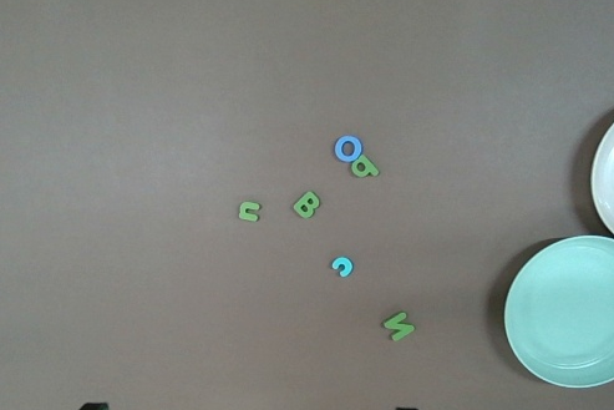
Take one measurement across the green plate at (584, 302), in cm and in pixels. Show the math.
Physical span ≈ 19.5 cm
Edge pixels: (584, 237), (584, 386)
Span in pixels = 386 − 237 = 149 px
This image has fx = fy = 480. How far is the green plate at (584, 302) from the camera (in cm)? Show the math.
Distance from the camera = focal length × physical span / span in pixels = 480 × 19.5 / 149 = 62.8 cm
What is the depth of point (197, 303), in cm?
64.7
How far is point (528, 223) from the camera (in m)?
0.62
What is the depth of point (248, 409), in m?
0.66
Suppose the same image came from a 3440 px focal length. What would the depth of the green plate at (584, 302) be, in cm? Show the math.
Distance from the camera = focal length × physical span / span in pixels = 3440 × 19.5 / 149 = 450.2 cm
